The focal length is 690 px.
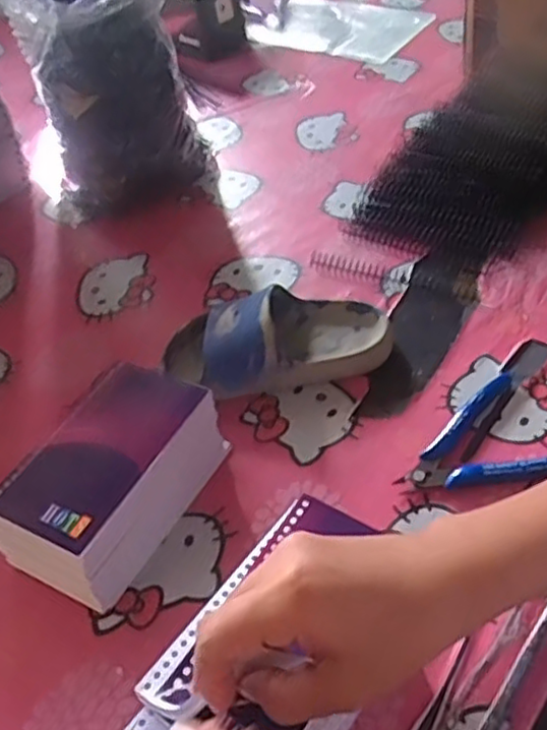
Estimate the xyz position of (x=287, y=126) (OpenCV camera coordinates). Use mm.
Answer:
(18, -293, 837)

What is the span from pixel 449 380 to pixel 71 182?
48.3 centimetres

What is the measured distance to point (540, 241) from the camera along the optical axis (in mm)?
602

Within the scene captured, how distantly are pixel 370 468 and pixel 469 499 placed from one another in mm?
71

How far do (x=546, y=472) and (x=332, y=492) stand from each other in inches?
5.59

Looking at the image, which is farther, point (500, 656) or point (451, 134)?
point (451, 134)

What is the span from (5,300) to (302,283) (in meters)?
0.285

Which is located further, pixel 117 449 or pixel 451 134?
pixel 451 134

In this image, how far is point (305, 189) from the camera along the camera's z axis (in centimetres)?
73.2

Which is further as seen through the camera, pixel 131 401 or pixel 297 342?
pixel 297 342

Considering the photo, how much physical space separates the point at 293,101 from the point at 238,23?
21.5cm

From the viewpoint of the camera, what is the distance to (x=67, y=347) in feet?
2.040

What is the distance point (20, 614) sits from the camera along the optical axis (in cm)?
45.5

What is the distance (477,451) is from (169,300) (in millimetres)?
313

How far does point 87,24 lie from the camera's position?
0.619m

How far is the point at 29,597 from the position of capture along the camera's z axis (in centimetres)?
46.1

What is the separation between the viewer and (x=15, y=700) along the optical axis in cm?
42.2

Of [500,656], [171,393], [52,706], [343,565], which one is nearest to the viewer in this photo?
[343,565]

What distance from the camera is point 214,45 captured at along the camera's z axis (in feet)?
3.274

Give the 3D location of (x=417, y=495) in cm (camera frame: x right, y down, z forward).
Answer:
(9.6, 8.6, 45.4)

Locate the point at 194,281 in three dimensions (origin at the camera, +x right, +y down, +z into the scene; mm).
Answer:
(-71, -79, 654)

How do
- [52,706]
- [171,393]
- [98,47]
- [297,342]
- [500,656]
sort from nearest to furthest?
1. [500,656]
2. [52,706]
3. [171,393]
4. [297,342]
5. [98,47]

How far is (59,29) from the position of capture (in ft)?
2.028
